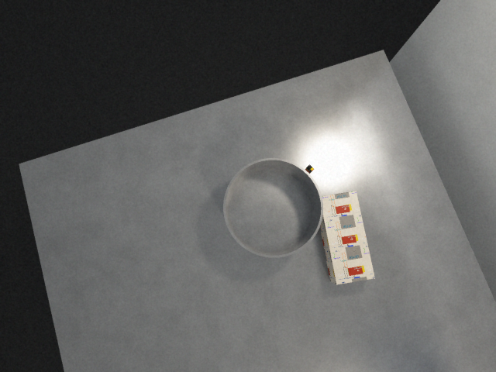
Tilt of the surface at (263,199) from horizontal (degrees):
0
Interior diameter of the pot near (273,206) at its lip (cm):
20.5
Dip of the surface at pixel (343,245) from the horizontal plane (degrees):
0
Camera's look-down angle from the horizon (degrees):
81
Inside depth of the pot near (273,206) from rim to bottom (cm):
8.6
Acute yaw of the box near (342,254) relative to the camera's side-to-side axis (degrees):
81
